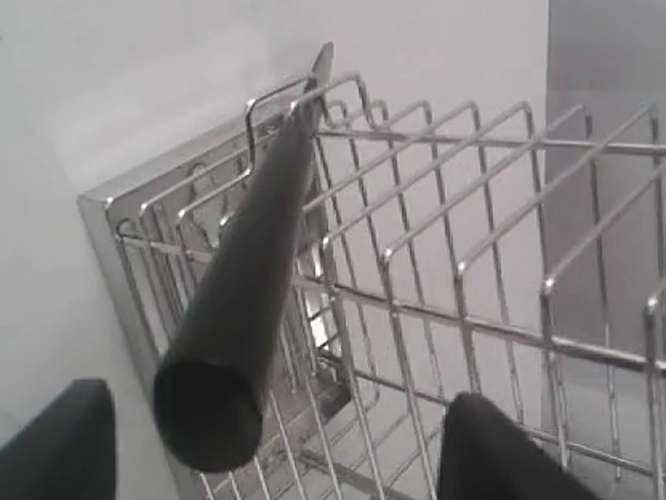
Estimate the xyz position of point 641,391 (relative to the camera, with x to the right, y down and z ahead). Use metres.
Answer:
(0.229, 0.106, 0.599)

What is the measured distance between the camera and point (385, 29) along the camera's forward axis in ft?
1.202

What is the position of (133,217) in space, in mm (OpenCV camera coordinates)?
(-67, -11, 264)

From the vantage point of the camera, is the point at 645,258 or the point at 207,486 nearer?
the point at 207,486

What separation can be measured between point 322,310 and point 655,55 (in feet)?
0.922

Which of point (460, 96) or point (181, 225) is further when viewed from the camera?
point (460, 96)

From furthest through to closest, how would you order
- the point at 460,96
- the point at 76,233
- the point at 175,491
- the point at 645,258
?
the point at 645,258 → the point at 460,96 → the point at 175,491 → the point at 76,233

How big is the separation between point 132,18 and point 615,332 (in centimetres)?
43.9

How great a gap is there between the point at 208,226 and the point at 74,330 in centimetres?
6.2

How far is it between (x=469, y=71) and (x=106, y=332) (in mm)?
244

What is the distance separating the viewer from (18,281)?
249mm

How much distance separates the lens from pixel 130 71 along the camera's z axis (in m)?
0.268

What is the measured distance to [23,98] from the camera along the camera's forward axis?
242mm

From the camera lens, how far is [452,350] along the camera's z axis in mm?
457

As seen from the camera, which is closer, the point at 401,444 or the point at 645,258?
the point at 401,444

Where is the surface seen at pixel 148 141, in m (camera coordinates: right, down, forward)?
(-0.065, -0.038, 0.278)

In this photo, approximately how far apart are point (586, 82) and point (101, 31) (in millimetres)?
351

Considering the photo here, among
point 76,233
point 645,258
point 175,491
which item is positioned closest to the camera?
point 76,233

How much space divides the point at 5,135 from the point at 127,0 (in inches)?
2.48

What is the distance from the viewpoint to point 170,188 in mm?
261

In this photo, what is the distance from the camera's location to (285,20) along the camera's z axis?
1.047 ft

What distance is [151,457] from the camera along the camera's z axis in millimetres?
310

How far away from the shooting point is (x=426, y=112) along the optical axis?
1.286ft
